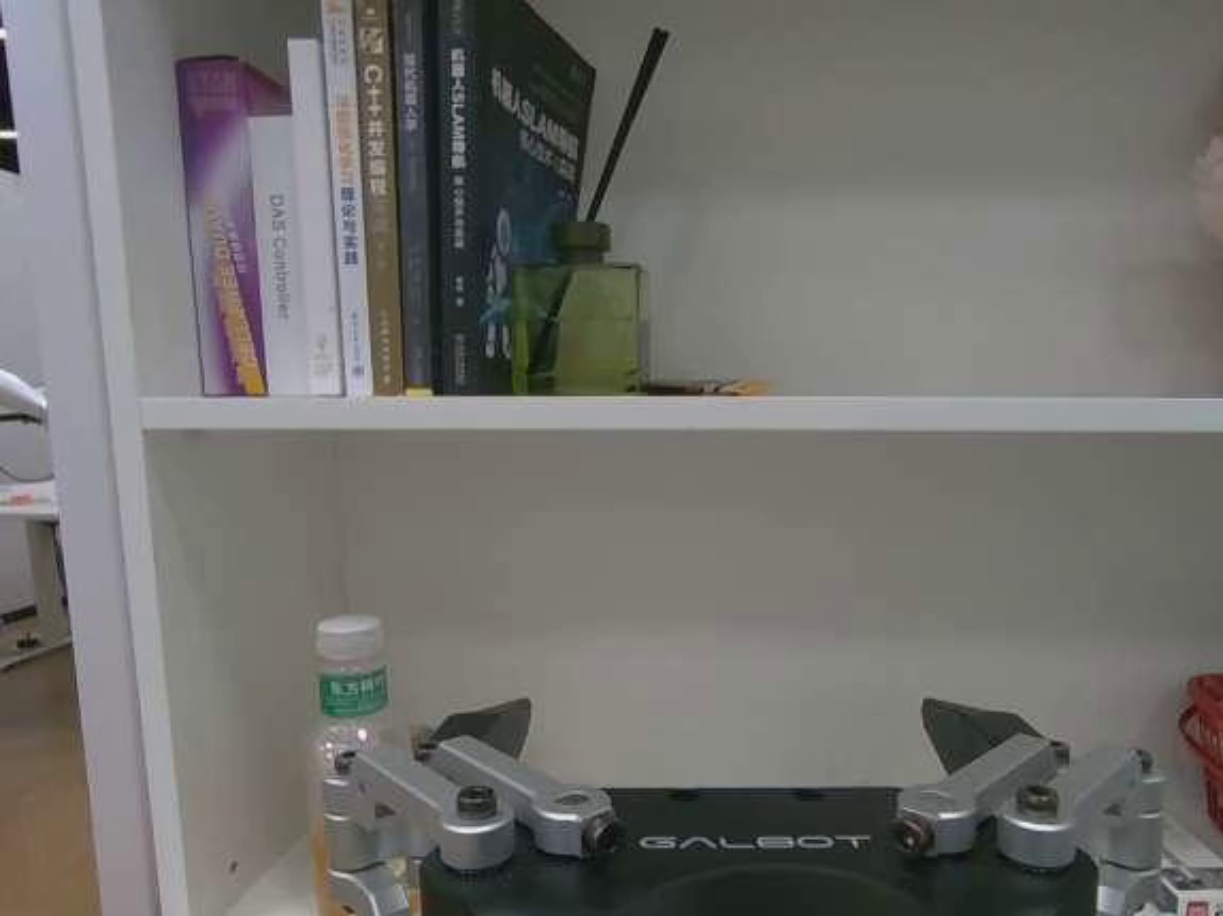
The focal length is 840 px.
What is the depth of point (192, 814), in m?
0.53
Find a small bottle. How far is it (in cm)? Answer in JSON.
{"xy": [580, 318], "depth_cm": 57.5}
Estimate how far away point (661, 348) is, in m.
0.70
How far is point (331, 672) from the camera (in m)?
0.53
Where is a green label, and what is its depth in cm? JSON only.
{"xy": [348, 693], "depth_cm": 52.7}
